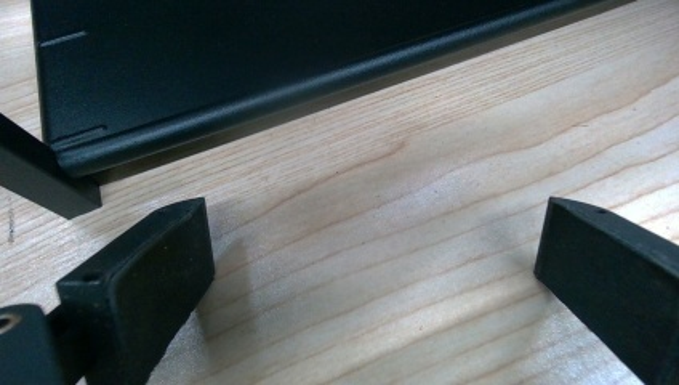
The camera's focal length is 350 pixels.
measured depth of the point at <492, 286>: 10.4 cm
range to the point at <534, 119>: 13.3 cm
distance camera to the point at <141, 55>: 14.2 cm
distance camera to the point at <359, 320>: 10.0 cm
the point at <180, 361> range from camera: 9.7 cm
